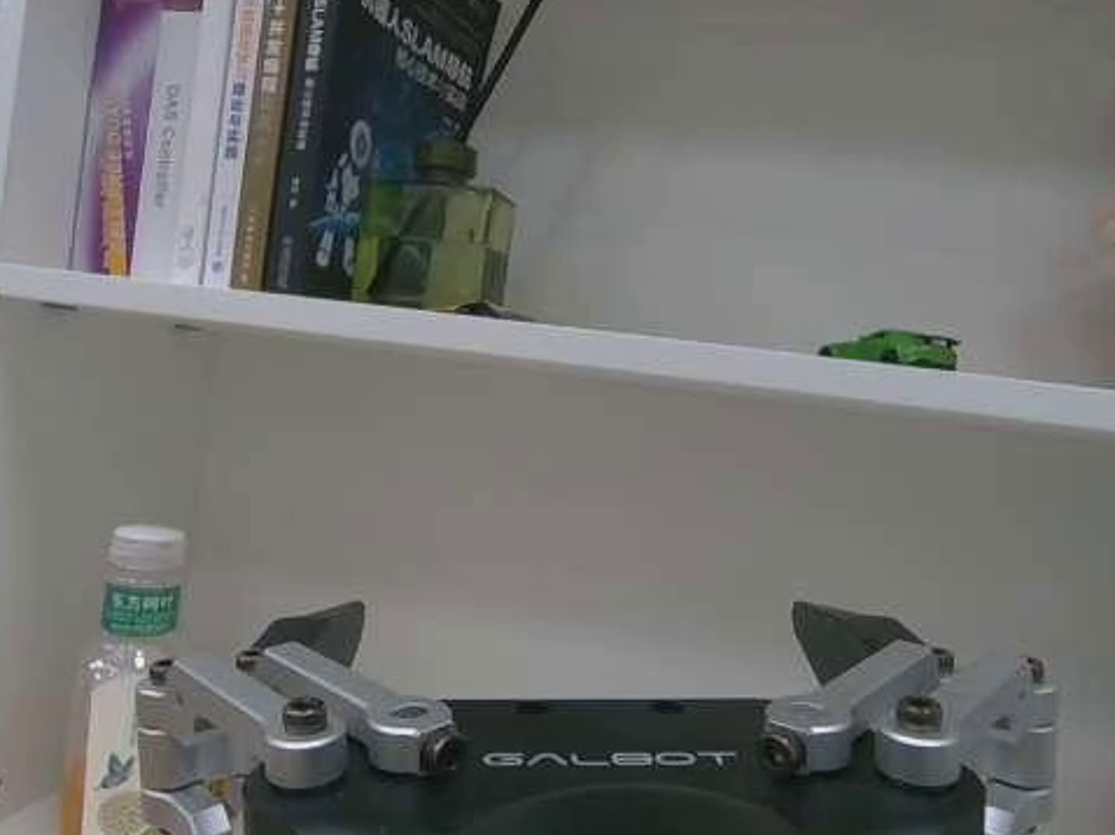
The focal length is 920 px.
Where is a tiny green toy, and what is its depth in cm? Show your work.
Position in the image: (873, 344)
Opposite edges: (844, 341), (955, 353)
Apparent span = √((955 - 844)² + (353 - 341)²) = 112 px
Real span ≈ 5.8 cm
Distance from the camera = focal length · real span / apparent span = 920 · 5.8 / 112 = 47.6 cm
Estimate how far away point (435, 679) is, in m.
0.708
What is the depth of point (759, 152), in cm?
66.3
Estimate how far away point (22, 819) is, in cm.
57.9
